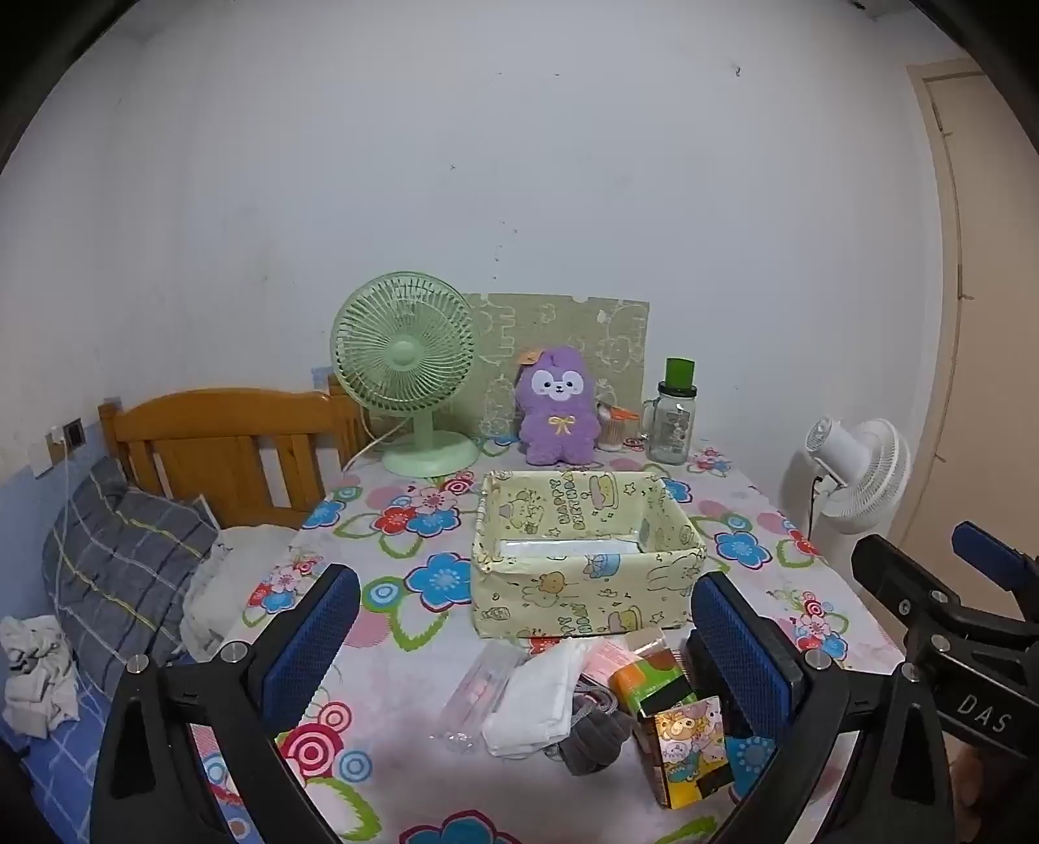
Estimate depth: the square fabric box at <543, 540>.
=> 0.458 m
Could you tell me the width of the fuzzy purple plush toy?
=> 0.129 m
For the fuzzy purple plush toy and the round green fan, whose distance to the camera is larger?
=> the fuzzy purple plush toy
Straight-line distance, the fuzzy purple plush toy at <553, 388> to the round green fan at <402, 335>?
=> 0.284 m
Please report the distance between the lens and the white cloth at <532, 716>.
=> 0.214 m
